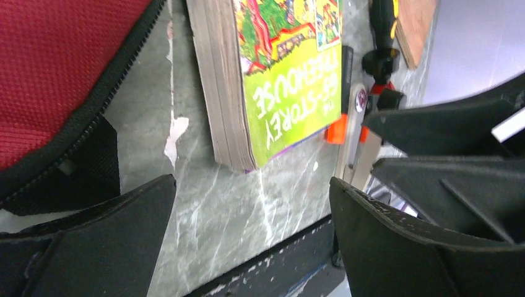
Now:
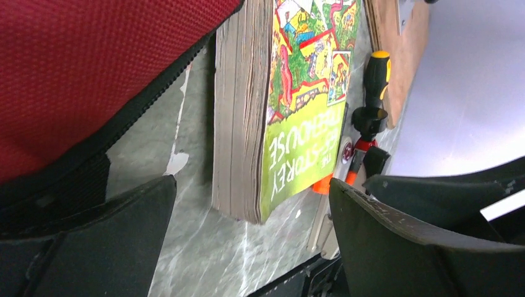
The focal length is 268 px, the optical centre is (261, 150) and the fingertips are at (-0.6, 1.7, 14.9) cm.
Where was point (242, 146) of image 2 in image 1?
[229, 100]
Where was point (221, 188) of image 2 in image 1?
[220, 142]
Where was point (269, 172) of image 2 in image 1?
[258, 122]
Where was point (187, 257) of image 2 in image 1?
[207, 211]
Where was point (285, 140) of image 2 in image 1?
[272, 89]
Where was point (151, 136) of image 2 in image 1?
[149, 105]
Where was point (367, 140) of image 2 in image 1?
[381, 83]
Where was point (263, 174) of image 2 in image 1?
[250, 123]
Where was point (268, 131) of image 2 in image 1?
[248, 81]
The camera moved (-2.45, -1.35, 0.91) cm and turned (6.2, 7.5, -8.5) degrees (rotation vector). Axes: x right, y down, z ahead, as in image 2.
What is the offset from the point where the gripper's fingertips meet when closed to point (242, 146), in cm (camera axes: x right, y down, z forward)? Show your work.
In image 1: (229, 100)
Lens distortion: small
Without the rotation = (229, 100) rotated by (-6.2, -7.5, 8.5) degrees = (199, 122)
Disparity in x = 199 − 242 = -43 px
Pixels from centre = 199 − 261 = -62 px
Depth = (focal length × move right − pixels from centre × move ahead) / disparity = (268 × (-2.45) − (-62) × 0.91) / (-43) = (-656.6 − (-56.42)) / (-43) = -600.18 / (-43) = 14.0 cm
Right of the camera = (x − centre x) × depth / focal length = (242 − 261) × 14.0 / 268 = -1.0 cm
Down from the camera = (y − centre y) × depth / focal length = (146 − 150) × 14.0 / 268 = -0.2 cm
Offset = (right, down, depth) − fingertips = (-1.0, -0.2, 14.0) − (-0.6, 1.7, 14.9) = (-0.4, -1.9, -0.9) cm
Between the fingers? no
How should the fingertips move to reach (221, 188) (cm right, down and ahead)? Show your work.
In image 1: (220, 142)
Lens distortion: small
Without the rotation = (220, 142) rotated by (-6.2, -7.5, 8.5) degrees = (183, 162)
Disparity in x = 183 − 221 = -38 px
Pixels from centre = 183 − 261 = -78 px
Depth = (focal length × move right − pixels from centre × move ahead) / disparity = (268 × (-2.45) − (-78) × 0.91) / (-38) = (-656.6 − (-70.98)) / (-38) = -585.62 / (-38) = 15.4 cm
Right of the camera = (x − centre x) × depth / focal length = (221 − 261) × 15.4 / 268 = -2.3 cm
Down from the camera = (y − centre y) × depth / focal length = (188 − 150) × 15.4 / 268 = 2.2 cm
Offset = (right, down, depth) − fingertips = (-2.3, 2.2, 15.4) − (-0.6, 1.7, 14.9) = (-1.7, 0.5, 0.5) cm
Between the fingers? yes
